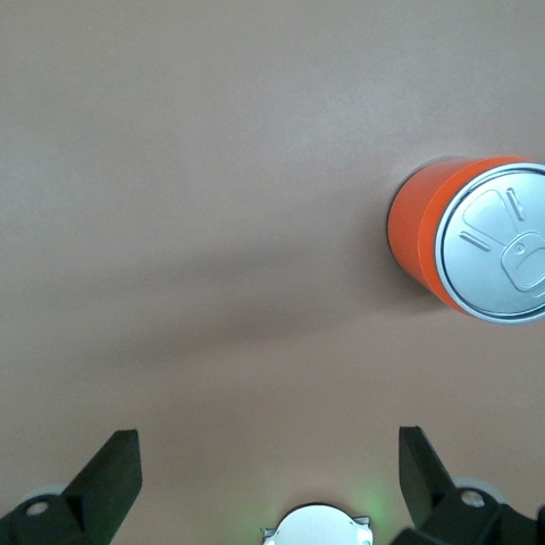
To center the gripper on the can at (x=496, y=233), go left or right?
right
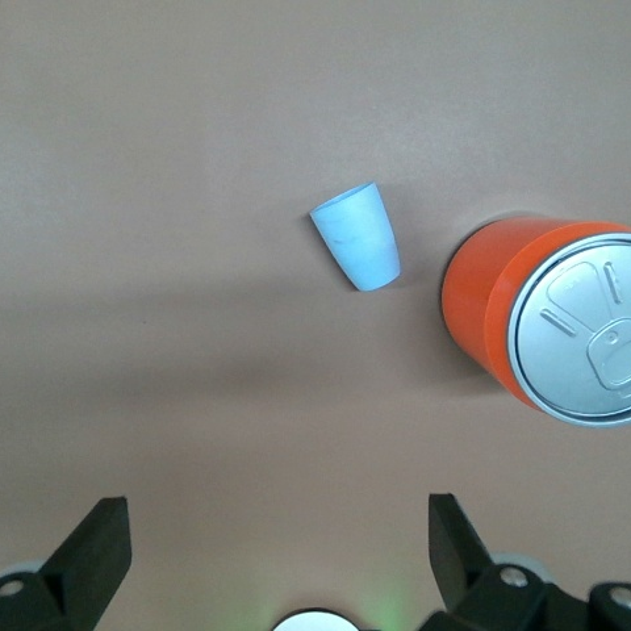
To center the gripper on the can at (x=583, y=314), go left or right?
right
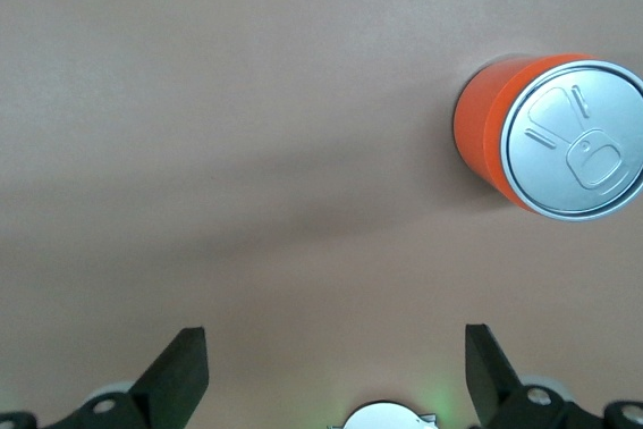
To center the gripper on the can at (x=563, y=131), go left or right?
right
